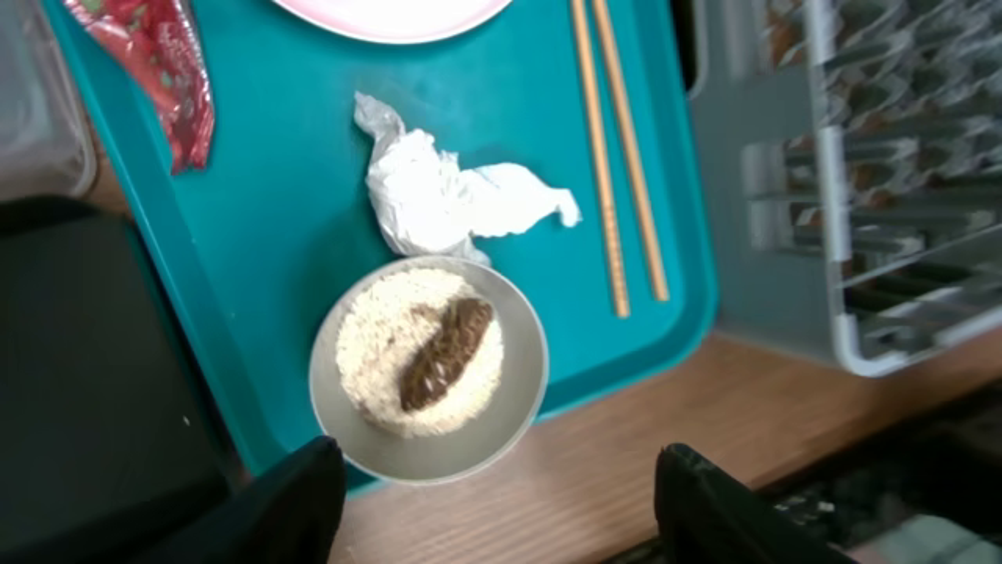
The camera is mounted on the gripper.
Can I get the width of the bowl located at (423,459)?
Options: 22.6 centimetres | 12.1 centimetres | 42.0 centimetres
12.1 centimetres
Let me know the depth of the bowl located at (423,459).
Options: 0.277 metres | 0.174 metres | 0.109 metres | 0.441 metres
0.277 metres
